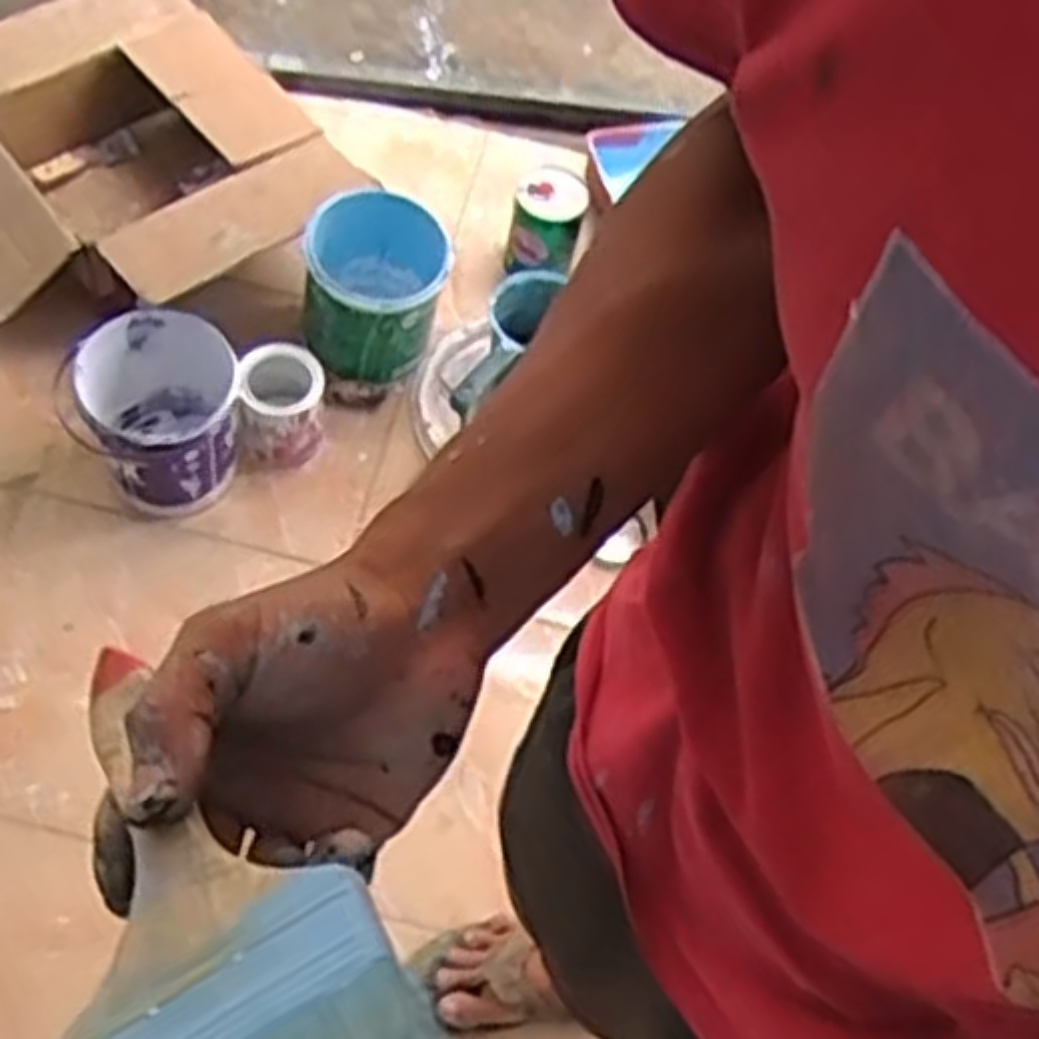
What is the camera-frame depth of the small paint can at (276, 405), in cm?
160.0
